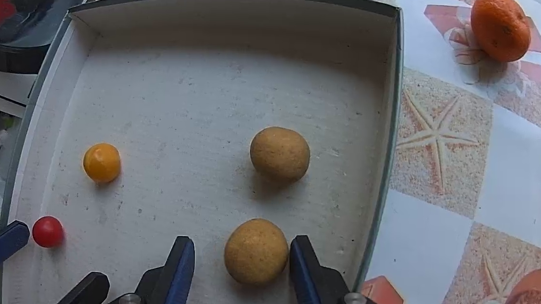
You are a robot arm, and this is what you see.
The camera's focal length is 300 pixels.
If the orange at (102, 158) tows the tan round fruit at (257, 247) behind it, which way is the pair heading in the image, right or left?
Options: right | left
left
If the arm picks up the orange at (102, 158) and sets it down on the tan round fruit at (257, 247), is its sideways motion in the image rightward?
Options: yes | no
yes
